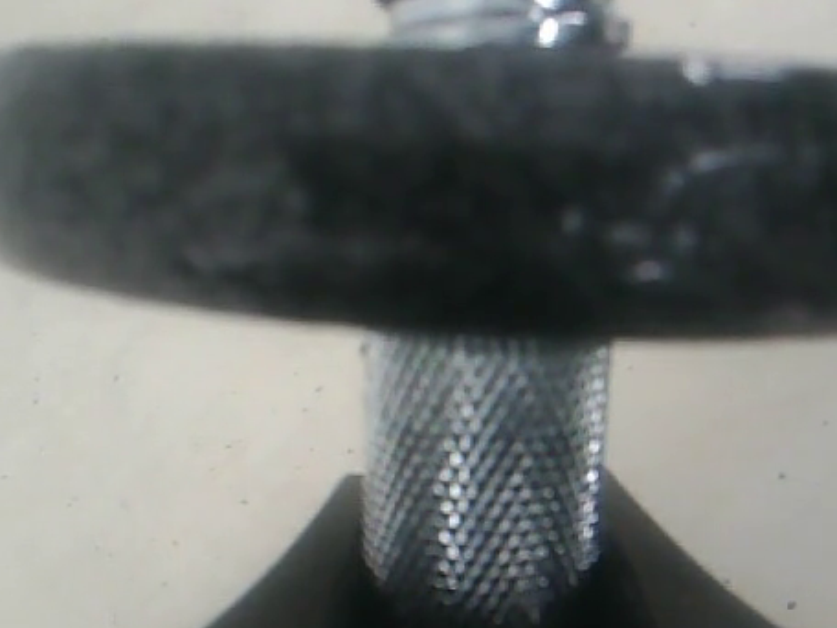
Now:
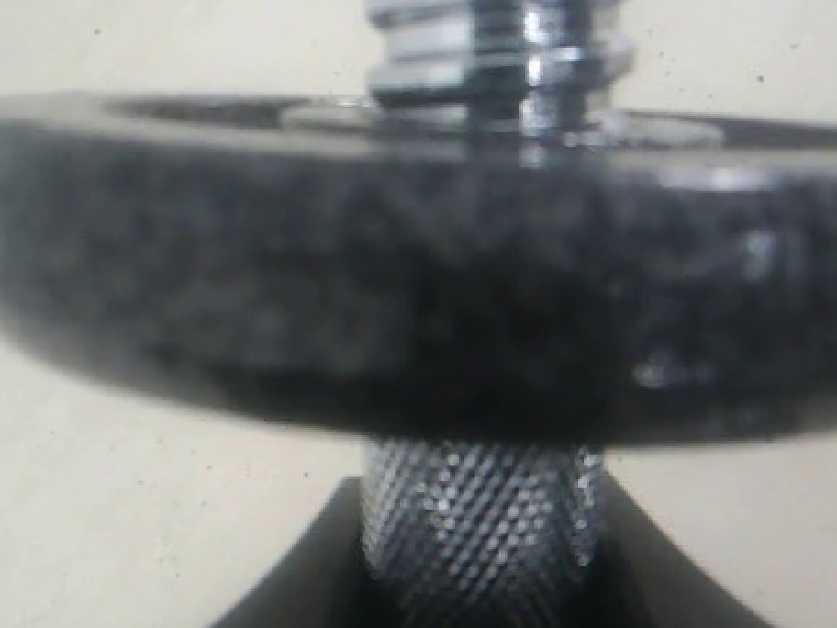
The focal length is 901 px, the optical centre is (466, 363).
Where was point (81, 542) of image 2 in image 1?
[22, 604]
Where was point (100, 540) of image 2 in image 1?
[43, 605]
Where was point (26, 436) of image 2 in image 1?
out of view
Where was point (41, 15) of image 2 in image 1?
[44, 6]
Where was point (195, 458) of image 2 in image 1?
[160, 527]
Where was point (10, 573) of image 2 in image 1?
out of view
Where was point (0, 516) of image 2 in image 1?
out of view
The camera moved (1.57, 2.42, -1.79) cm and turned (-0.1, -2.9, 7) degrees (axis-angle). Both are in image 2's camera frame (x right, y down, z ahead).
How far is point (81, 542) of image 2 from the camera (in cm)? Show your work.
Match in image 1: (22, 604)
Lens distortion: small
Without the rotation = (22, 604) rotated by (0.1, 2.9, -7) degrees = (109, 645)
Shift in y = 645 − 542 = 103 px
Pixels from centre = 645 − 363 = 282 px
Depth = (focal length × move down − pixels from centre × move ahead) / shift = (901 × 2.42 − 282 × (-1.79)) / 103 = (2180.42 − (-504.78)) / 103 = 2685.2 / 103 = 26.1 cm
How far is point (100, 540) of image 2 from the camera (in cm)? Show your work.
Match in image 1: (43, 605)
Lens distortion: small
Without the rotation = (43, 605) rotated by (0.1, 2.9, -7) degrees = (129, 644)
Shift in y = 644 − 540 = 104 px
Pixels from centre = 644 − 363 = 281 px
Depth = (focal length × move down − pixels from centre × move ahead) / shift = (901 × 2.42 − 281 × (-1.79)) / 104 = (2180.42 − (-502.99)) / 104 = 2683.41 / 104 = 25.8 cm
